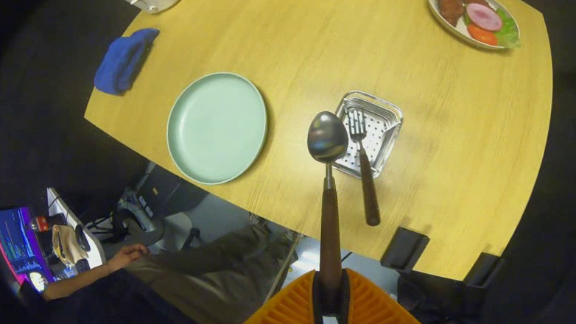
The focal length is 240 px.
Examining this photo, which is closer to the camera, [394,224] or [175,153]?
[394,224]

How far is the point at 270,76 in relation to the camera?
397mm

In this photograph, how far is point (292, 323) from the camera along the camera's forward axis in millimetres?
80

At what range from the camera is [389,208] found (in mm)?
337

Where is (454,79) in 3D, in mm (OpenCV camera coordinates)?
(269, -166, 311)

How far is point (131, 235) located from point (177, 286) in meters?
1.154

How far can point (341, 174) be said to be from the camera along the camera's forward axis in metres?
0.359

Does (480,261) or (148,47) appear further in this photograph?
(148,47)

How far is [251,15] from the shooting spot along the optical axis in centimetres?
41.2

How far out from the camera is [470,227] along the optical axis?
0.967 ft

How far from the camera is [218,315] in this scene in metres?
0.376

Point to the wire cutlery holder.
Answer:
(390,113)

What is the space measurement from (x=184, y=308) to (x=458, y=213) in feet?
1.718

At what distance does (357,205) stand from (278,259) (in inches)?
26.97

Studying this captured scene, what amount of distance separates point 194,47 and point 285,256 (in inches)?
36.74

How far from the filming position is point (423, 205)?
12.66 inches

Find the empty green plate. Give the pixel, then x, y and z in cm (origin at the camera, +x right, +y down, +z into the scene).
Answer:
(216,127), at (-12.9, -7.1, 42.0)

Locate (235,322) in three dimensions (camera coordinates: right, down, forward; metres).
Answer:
(-0.126, 0.369, 0.384)

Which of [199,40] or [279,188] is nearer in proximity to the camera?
[279,188]

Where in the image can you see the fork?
(362, 163)
